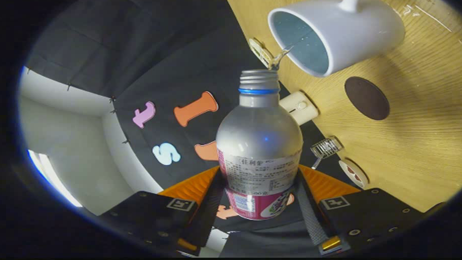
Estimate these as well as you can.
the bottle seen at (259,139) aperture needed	0.058 m
